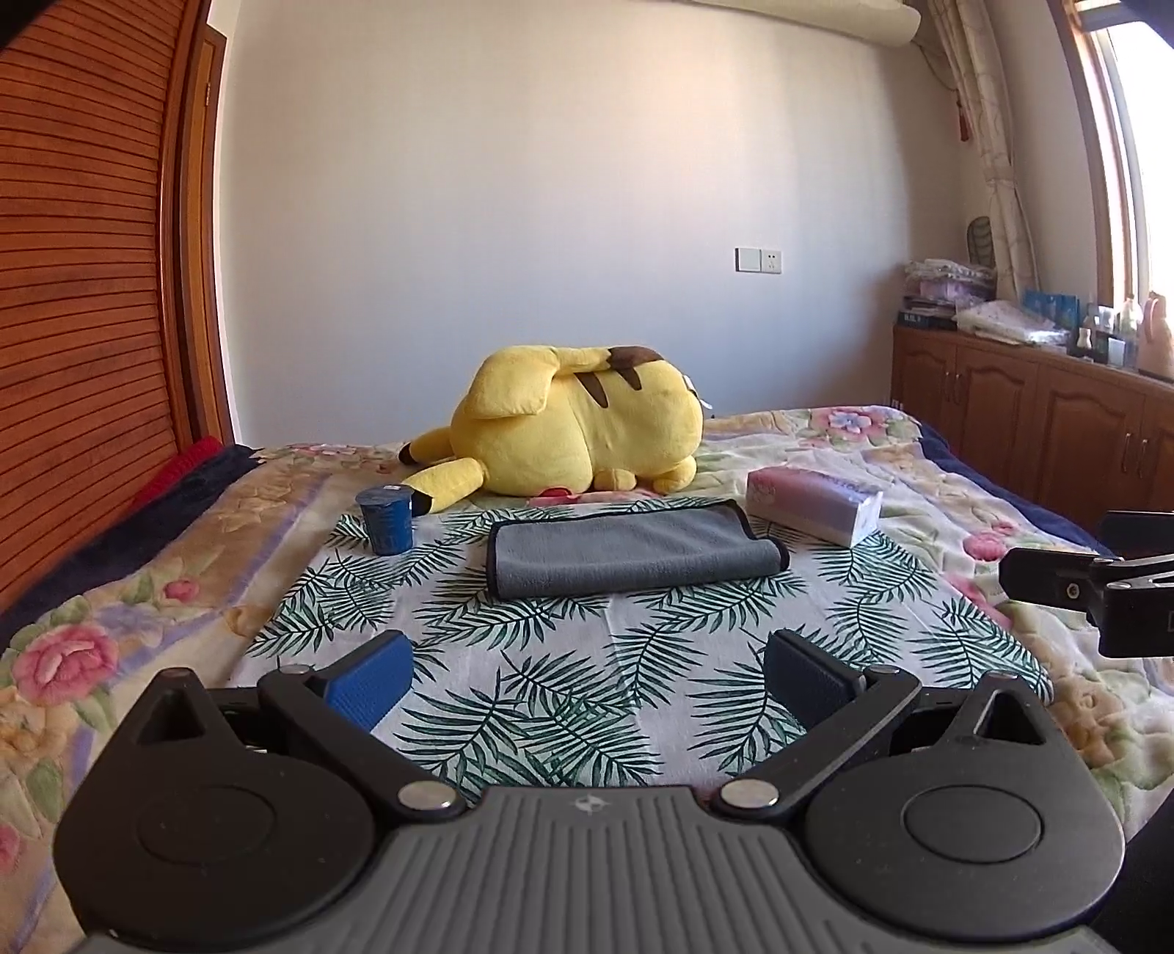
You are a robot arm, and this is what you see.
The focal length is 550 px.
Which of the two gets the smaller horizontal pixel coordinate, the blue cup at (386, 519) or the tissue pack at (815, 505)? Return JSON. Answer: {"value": "the blue cup"}
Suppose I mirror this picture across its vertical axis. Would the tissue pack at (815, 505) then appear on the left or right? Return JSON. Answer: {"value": "left"}
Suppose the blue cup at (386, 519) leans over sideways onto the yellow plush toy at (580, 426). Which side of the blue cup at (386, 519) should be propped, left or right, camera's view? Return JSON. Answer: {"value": "right"}
